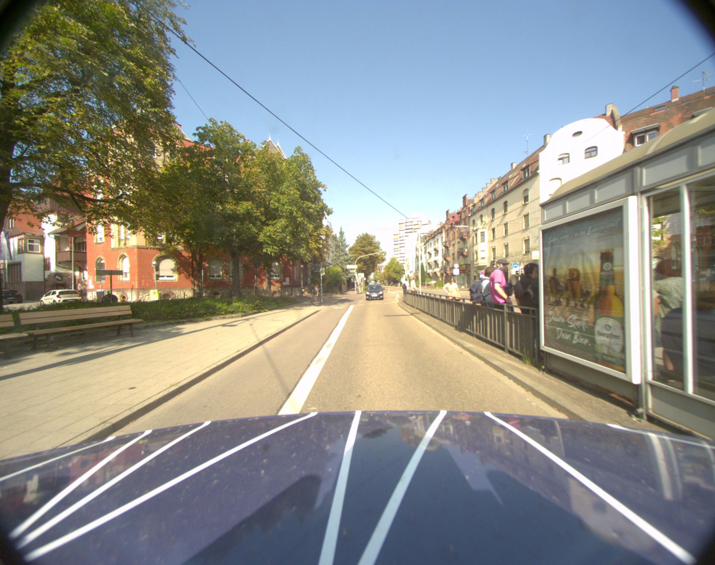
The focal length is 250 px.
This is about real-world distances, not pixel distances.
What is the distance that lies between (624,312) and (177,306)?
13.5 meters

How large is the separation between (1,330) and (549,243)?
1018cm

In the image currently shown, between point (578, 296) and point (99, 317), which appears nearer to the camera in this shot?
point (578, 296)

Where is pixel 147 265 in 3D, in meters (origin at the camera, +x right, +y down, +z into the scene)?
(-19.95, -1.83, 23.71)

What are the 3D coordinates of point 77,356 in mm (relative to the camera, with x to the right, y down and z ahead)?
(-6327, 1601, 5638)

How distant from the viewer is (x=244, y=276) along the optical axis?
2978 cm

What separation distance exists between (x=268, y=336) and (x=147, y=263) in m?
23.4

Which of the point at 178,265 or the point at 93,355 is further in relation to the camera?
the point at 178,265

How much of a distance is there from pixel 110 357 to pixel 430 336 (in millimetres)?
8086

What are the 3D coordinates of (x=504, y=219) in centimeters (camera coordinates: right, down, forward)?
(2326, -1050, 4005)

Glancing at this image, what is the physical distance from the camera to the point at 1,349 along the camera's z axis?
4826 millimetres

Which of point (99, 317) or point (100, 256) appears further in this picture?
point (100, 256)

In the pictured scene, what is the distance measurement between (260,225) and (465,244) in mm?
50852

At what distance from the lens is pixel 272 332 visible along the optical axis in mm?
8794

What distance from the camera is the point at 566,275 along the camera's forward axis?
3221mm

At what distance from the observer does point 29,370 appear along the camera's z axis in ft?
15.7

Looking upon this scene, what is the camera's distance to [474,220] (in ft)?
169

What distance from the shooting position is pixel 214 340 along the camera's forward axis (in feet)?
24.3

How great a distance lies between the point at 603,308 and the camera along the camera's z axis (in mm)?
2730

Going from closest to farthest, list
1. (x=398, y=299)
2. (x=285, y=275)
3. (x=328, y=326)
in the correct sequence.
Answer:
(x=328, y=326), (x=398, y=299), (x=285, y=275)

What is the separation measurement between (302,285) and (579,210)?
103 feet

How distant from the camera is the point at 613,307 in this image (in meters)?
2.62

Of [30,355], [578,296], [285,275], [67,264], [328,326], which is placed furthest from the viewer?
[67,264]
